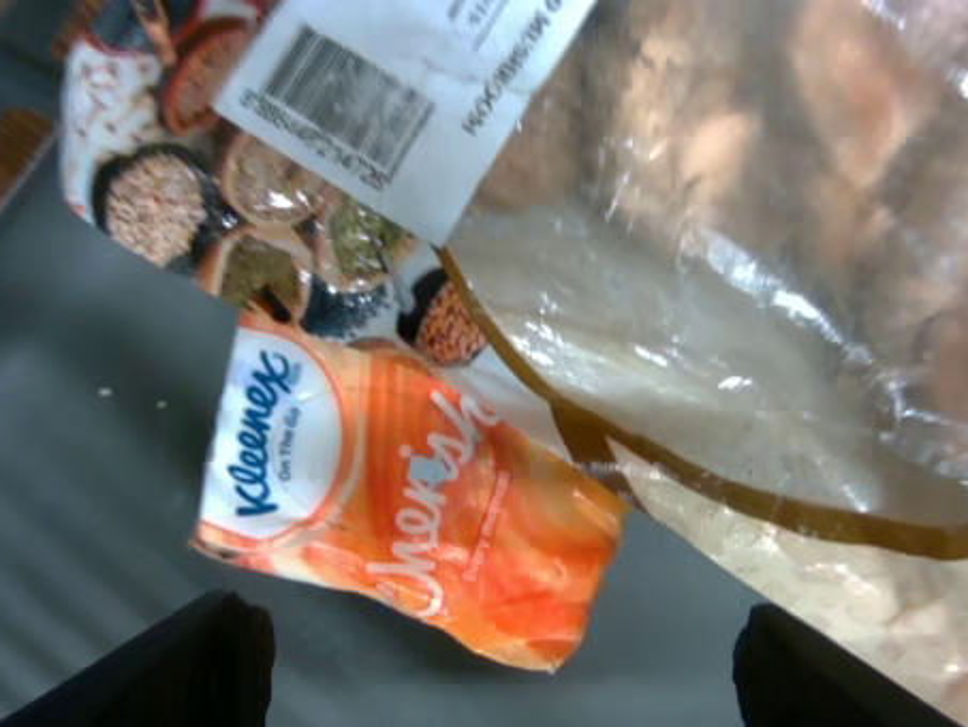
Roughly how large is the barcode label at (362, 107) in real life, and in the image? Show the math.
Physical span ≈ 2.2 cm
Edges: (284, 57), (414, 140)
Apparent span = sqrt((414 - 284)^2 + (140 - 57)^2) = 154 px
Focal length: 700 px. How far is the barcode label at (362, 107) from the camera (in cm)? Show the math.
Depth = focal length * physical span / apparent span = 700 * 2.2 / 154 = 10.0 cm
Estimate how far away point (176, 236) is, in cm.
11.1
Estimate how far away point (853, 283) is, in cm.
10.3
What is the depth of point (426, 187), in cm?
10.0
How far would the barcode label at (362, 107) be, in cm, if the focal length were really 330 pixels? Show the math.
Depth = focal length * physical span / apparent span = 330 * 2.2 / 154 = 4.7 cm
